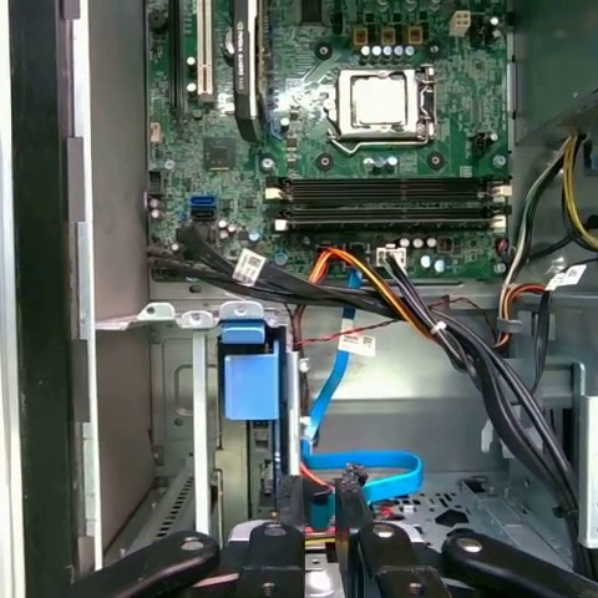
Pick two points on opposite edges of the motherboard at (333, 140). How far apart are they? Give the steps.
Actual size ≈ 24.1 cm
Edges: (150, 140), (507, 140)
Apparent size = 507 − 150 = 357 px
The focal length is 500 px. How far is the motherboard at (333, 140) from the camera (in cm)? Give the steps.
Distance = focal length × actual size ÷ apparent size = 500 × 24.1 ÷ 357 = 33.8 cm
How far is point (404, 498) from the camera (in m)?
0.33
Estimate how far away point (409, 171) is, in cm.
33.3
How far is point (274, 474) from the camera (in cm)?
20.8
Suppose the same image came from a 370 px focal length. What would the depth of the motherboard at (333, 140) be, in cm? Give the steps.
Distance = focal length × actual size ÷ apparent size = 370 × 24.1 ÷ 357 = 25.0 cm
